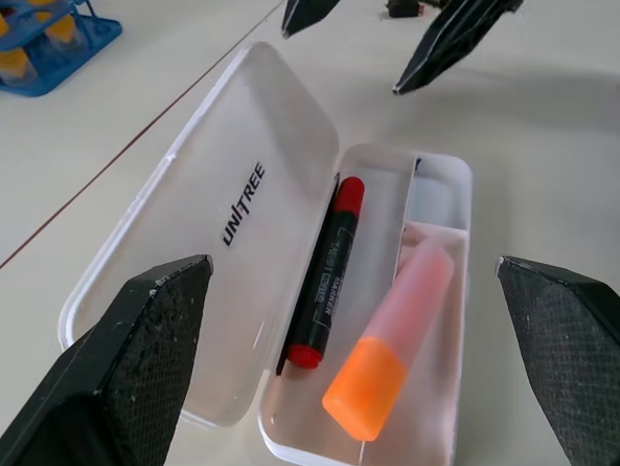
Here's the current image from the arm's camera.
Prompt: Distance, point column 437, row 194 to point column 423, row 294 (centimetres)?
Response: 9

Prompt: Based on this photo, what's the distance between the tray at column 433, row 197 and point column 201, row 109 (centimetres)?
Response: 15

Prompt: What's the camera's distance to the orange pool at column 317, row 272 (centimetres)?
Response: Can't see any orange pool.

Prompt: If you measured straight from point column 200, row 230 to point column 1, row 15 with a ruler, what would you get (centimetres)?
Response: 32

